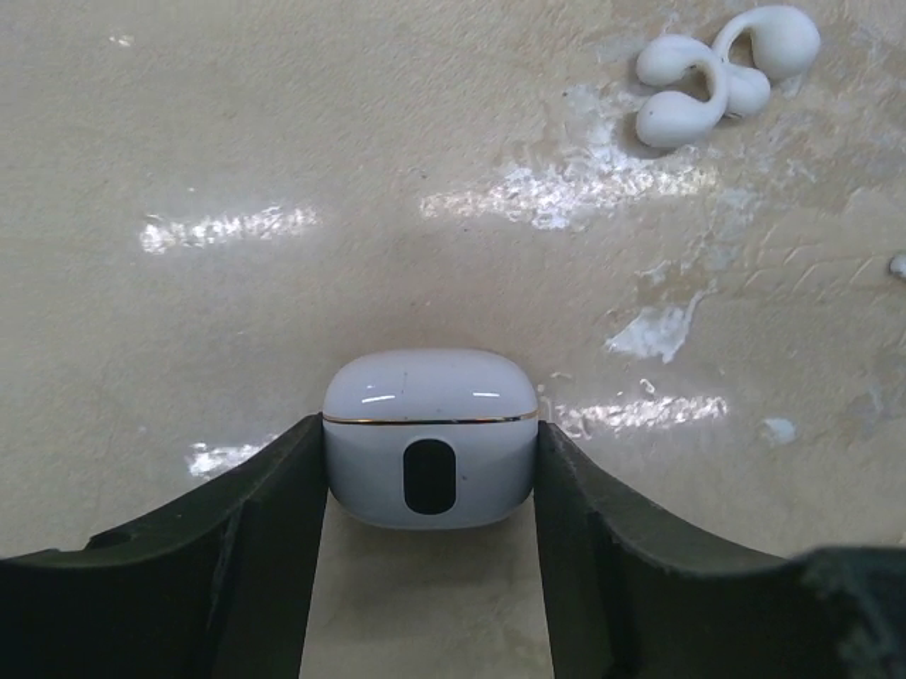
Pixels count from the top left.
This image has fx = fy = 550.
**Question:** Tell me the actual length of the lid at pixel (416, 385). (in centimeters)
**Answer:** around 4.8 centimeters

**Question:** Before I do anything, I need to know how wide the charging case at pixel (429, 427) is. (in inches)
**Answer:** around 1.9 inches

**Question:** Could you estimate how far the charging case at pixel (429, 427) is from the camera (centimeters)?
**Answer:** around 12.4 centimeters

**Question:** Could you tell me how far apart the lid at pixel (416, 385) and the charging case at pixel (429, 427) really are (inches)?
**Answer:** around 0.4 inches

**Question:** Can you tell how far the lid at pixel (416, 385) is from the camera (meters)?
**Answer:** around 0.126 meters

